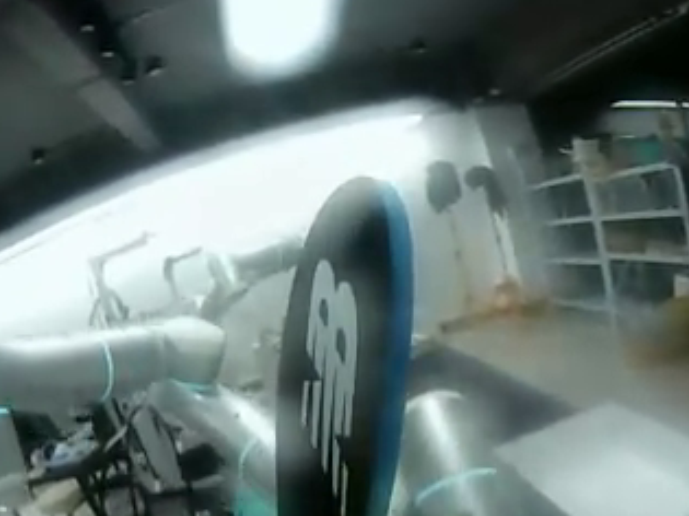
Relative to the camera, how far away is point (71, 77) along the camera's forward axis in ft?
8.91

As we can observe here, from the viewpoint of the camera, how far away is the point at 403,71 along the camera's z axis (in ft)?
16.28

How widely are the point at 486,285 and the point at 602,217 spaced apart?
1620mm

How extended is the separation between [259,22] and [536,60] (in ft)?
11.75

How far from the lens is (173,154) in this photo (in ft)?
15.06

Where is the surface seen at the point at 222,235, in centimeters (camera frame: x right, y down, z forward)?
(-121.5, -25.9, 453.2)

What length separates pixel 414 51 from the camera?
4721 millimetres

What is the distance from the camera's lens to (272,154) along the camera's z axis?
15.312ft

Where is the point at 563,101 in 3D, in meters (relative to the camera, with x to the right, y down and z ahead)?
(2.435, -1.929, 4.714)

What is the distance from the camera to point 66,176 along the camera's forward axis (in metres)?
4.42

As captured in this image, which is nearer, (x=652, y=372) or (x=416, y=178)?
(x=652, y=372)

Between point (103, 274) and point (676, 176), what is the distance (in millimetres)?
3694

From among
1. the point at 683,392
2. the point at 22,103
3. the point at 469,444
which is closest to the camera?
the point at 469,444

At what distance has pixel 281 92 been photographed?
4.76 m

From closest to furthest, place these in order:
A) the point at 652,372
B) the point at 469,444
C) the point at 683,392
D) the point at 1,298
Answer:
the point at 469,444 → the point at 683,392 → the point at 652,372 → the point at 1,298

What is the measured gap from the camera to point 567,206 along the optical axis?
4567mm

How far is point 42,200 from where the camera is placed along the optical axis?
171.55 inches

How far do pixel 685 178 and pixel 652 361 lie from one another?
140.0cm

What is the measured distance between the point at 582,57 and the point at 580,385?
10.559 feet

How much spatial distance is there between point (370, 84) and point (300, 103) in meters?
0.80

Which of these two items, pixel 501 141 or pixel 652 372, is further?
pixel 501 141

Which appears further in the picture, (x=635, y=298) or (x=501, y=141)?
(x=501, y=141)

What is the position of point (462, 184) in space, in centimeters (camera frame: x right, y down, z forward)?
(127.2, -84.0, 495.1)
